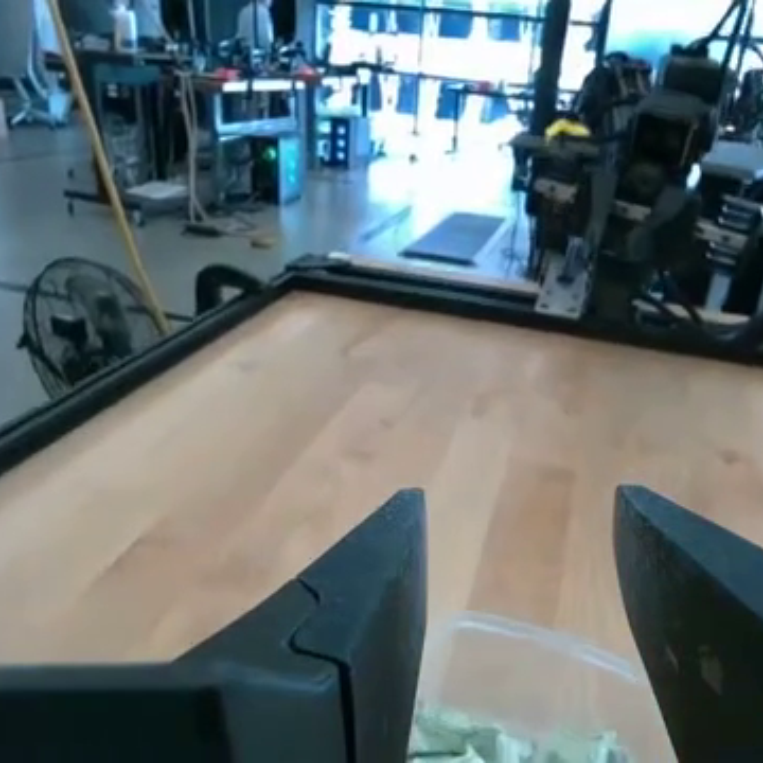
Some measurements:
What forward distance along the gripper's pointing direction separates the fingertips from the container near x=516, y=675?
about 0.166 m
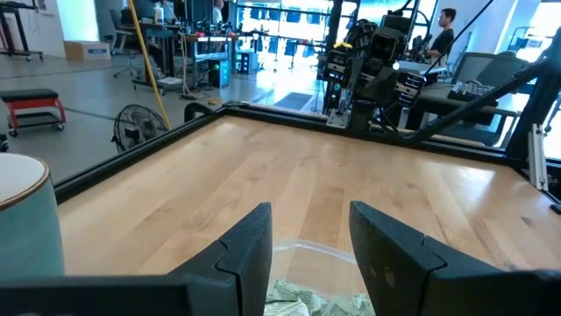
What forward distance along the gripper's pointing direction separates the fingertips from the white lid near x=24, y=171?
about 0.094 m
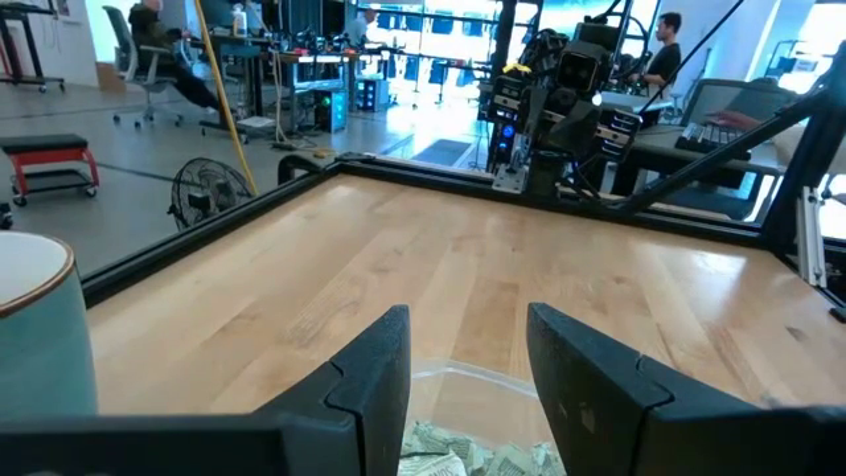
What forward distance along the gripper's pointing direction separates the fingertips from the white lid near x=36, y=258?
about 0.095 m
